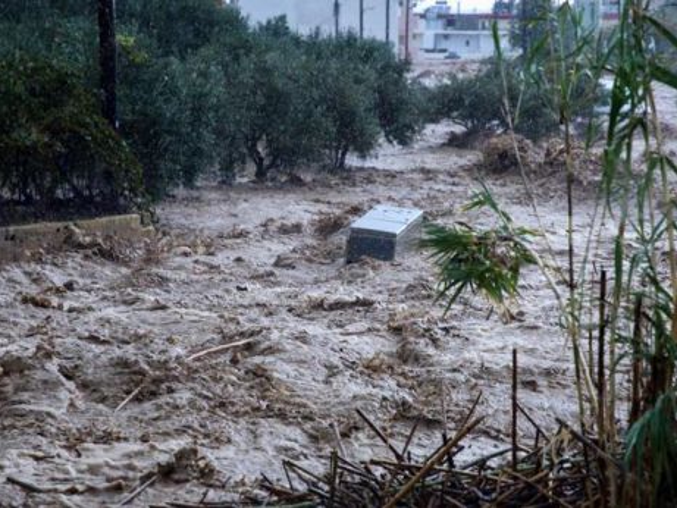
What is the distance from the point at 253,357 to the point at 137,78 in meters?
6.33

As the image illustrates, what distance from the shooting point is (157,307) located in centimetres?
845

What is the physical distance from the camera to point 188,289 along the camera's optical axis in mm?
9381

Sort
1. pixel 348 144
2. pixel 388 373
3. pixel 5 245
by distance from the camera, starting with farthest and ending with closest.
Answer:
pixel 348 144, pixel 5 245, pixel 388 373

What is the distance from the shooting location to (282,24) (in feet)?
86.8

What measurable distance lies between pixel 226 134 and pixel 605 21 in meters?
11.5

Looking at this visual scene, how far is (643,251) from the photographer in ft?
10.5

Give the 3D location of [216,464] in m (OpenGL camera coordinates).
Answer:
(-0.56, -0.96, -5.16)

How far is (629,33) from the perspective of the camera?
122 inches

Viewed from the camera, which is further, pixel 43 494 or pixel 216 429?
pixel 216 429

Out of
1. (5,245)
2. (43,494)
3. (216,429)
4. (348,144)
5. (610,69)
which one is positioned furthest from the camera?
(348,144)

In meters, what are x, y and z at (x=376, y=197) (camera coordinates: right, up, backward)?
(0.54, 0.80, -16.04)

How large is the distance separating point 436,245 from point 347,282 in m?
6.14

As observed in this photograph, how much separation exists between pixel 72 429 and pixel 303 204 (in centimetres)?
960

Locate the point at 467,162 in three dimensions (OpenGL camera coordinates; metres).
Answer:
(2.36, 1.68, -20.58)

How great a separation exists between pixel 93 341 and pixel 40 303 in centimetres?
121

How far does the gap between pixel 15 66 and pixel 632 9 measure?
28.0 ft

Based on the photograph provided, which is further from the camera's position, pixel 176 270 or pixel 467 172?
pixel 467 172

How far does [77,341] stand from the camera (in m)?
7.20

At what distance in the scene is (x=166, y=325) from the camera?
789 cm

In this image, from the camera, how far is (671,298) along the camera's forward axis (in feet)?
9.95

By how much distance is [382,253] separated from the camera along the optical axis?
34.5 feet

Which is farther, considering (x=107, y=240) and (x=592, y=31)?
(x=107, y=240)
